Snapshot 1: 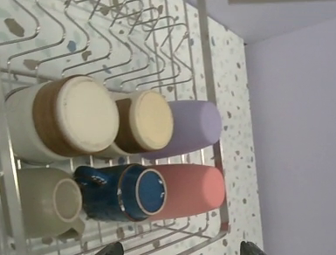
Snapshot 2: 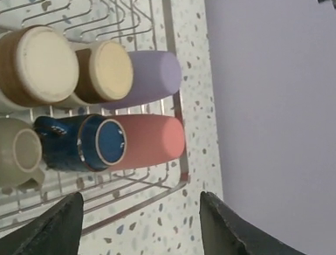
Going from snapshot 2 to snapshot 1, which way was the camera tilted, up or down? Up.
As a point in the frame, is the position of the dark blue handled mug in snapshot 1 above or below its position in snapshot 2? Below.
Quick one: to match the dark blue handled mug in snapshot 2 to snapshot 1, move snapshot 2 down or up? Down.
